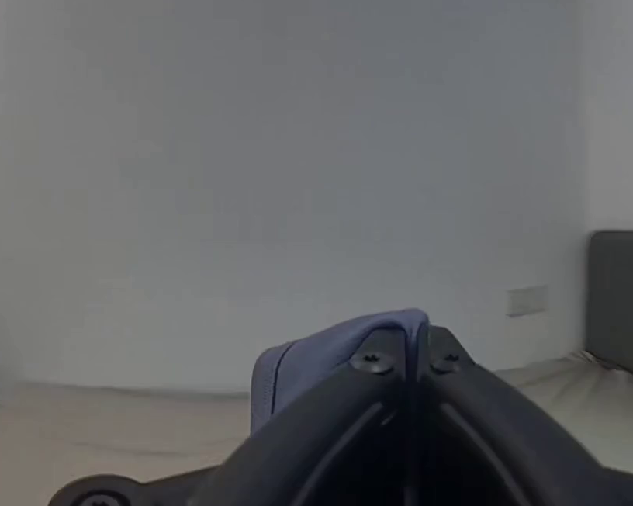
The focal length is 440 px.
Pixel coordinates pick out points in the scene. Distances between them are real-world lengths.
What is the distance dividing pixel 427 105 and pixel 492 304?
2.402 ft

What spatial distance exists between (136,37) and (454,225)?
120.9 centimetres

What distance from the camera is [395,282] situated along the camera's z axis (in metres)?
1.404

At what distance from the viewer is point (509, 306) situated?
1468 millimetres

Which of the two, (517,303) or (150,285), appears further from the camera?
(517,303)

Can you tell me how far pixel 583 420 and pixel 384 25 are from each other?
4.553 ft

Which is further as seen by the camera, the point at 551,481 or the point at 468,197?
the point at 468,197

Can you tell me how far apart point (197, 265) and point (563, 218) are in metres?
1.291

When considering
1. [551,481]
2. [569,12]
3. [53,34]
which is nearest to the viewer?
[551,481]

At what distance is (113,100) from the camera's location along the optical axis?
4.066 feet

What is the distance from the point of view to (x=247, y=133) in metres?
1.300

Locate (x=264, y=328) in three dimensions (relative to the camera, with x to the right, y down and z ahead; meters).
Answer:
(-0.164, 0.235, 1.366)

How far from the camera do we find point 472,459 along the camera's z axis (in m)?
0.076

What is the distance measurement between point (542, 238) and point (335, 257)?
763 mm

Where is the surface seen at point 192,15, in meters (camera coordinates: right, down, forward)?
(-0.427, -0.721, 1.235)

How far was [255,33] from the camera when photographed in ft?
4.155

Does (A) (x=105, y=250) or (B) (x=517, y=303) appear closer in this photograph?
(A) (x=105, y=250)

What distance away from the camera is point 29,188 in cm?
123.5

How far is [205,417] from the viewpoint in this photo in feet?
4.010

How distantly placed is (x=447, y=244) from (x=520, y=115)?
21.75 inches

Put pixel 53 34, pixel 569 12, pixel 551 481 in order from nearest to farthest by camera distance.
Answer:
pixel 551 481 < pixel 53 34 < pixel 569 12

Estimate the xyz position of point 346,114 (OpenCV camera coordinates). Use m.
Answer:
(0.088, -0.432, 1.330)

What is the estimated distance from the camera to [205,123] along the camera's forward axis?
128.1 cm
